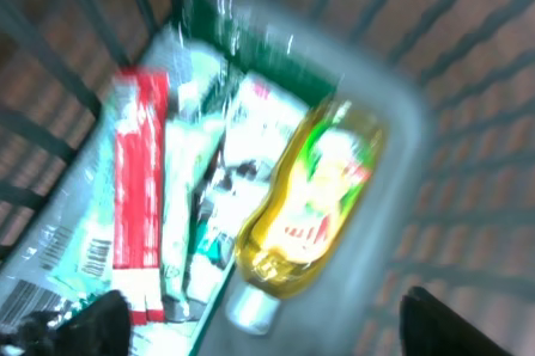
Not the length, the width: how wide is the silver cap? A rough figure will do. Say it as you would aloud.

three centimetres

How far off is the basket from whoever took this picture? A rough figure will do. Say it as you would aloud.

twenty-two centimetres

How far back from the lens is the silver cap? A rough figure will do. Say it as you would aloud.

twenty-five centimetres

